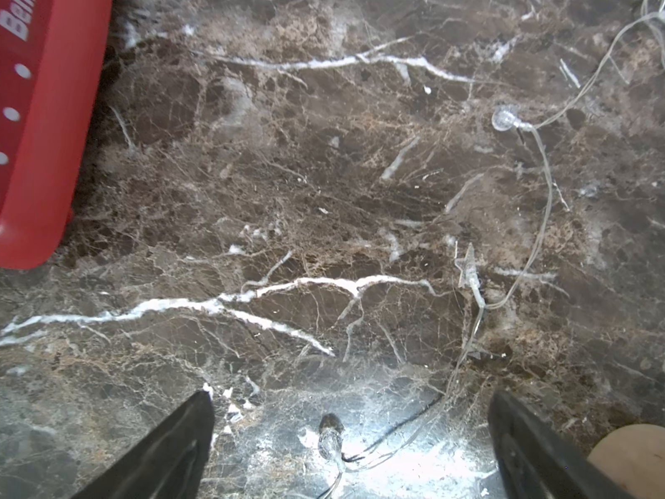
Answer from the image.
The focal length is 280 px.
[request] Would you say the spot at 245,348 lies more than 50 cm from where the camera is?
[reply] no
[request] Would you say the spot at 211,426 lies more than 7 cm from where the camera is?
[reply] yes
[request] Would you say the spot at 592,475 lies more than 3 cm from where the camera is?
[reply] yes
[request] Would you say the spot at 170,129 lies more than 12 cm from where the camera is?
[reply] yes
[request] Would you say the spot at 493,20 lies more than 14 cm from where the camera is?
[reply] yes
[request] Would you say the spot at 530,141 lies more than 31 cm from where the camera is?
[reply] no
